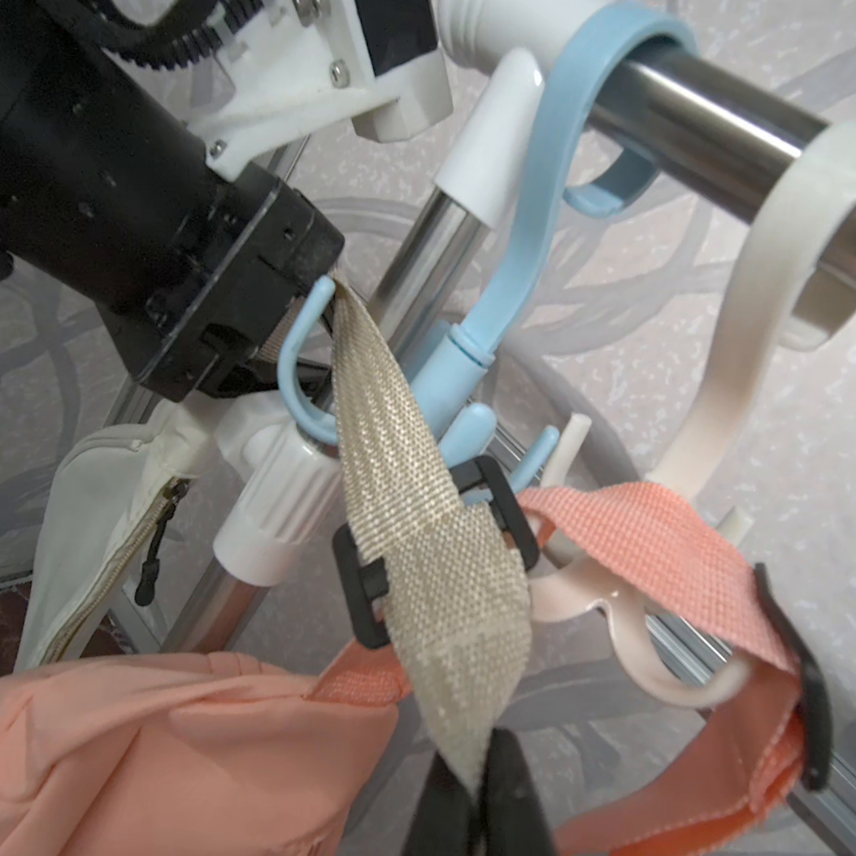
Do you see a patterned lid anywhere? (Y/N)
N.
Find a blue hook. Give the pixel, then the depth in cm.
(523,286), 13.6 cm
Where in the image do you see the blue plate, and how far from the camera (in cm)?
Not in this picture.
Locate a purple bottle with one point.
Not in view.
